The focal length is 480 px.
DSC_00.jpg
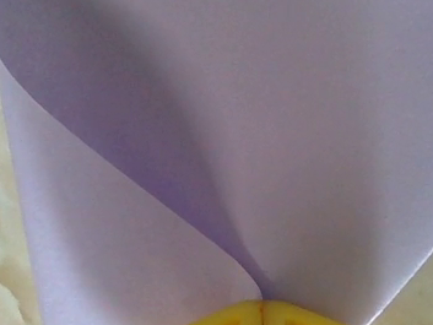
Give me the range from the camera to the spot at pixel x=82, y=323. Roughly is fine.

roughly 119 mm

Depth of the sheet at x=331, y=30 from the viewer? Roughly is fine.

roughly 78 mm

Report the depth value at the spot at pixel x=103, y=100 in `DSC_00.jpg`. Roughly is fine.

roughly 105 mm

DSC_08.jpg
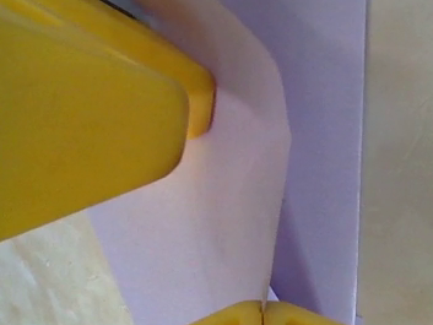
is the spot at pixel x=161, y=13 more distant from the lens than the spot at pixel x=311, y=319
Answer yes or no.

yes

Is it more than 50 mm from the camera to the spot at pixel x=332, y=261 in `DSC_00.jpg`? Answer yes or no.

yes

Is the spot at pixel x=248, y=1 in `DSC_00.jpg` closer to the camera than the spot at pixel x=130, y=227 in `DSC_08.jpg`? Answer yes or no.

yes

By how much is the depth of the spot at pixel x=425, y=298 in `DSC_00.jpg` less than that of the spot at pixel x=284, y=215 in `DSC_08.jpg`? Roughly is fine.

31 mm

